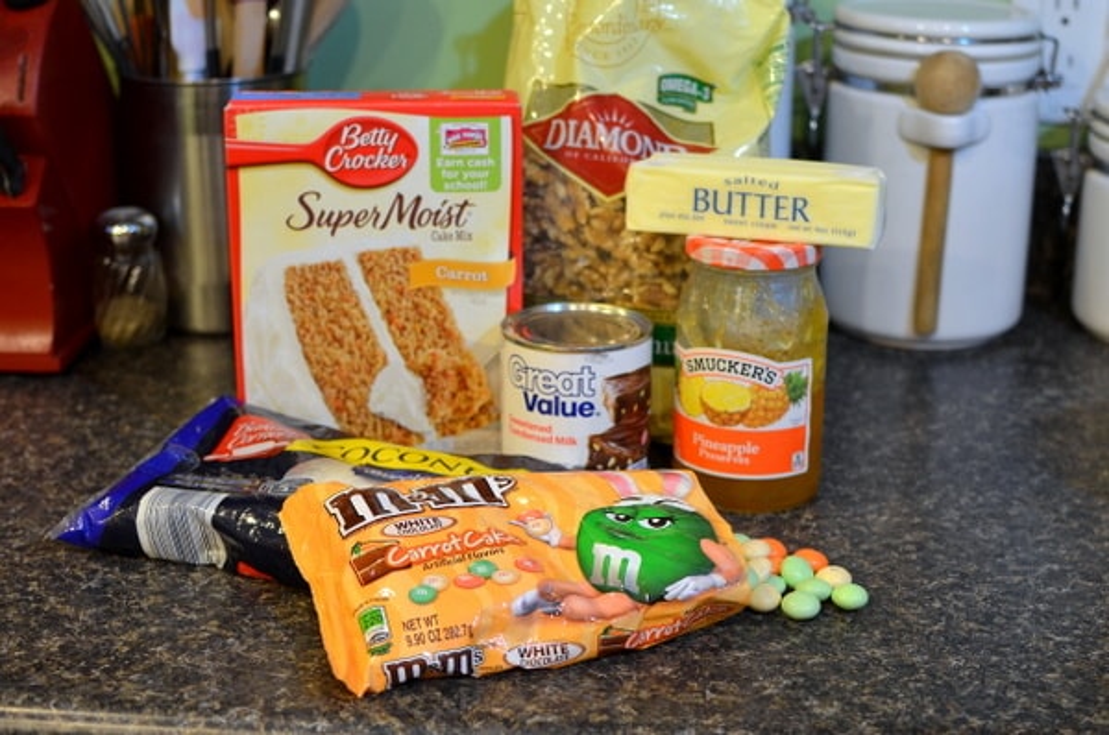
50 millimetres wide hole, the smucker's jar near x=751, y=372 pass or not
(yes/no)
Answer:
No
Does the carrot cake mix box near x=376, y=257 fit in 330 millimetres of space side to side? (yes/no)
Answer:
Yes
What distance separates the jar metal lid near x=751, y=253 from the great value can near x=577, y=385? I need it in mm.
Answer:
104 millimetres
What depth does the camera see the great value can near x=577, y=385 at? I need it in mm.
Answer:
1169 millimetres
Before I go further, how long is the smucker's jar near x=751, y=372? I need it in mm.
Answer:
129 millimetres
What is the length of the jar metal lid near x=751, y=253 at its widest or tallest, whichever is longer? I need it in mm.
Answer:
63 millimetres
